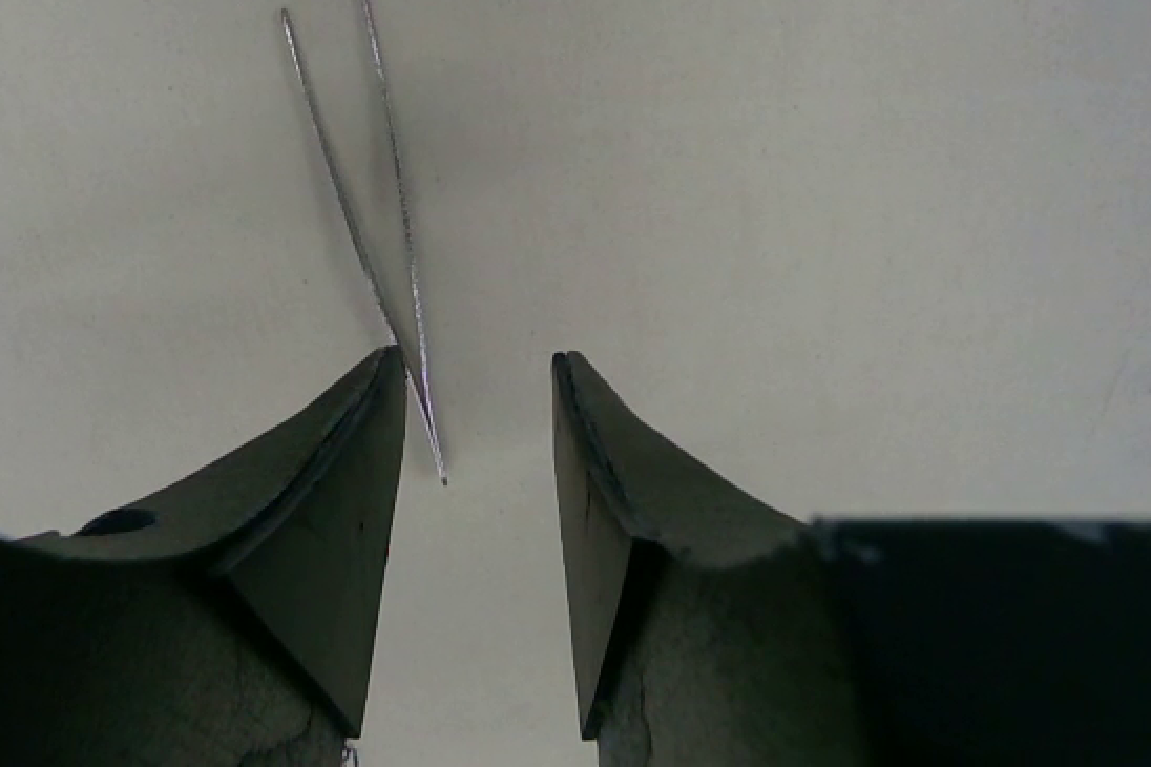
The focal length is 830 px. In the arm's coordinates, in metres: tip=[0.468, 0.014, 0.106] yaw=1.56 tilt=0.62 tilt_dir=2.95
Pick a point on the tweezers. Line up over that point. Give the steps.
Tweezers: at (425, 415)
Spot straight below the gripper: (457, 251)
Error right in the picture ≈ -0.010 m
Error up in the picture ≈ -0.050 m
Picture right, in the arm's axes = (cos(yaw), sin(yaw)) = (cos(1.56), sin(1.56)) = (0.011, 1.000)
Picture up, in the arm's axes = (-sin(yaw), cos(yaw)) = (-1.000, 0.011)
Move = error right · picture right + error up · picture up = -0.010 · (0.011, 1.000) + (-0.050) · (-1.000, 0.011) = (0.050, -0.011) m
Target = tip + move = (0.468, 0.014) + (0.050, -0.011) = (0.518, 0.003) m
Distance to move = √(0.050² + (-0.011)²) = 0.051 m
Lined up to begin with (within 0.02 m)? 0.051 ≥ 0.02, so no
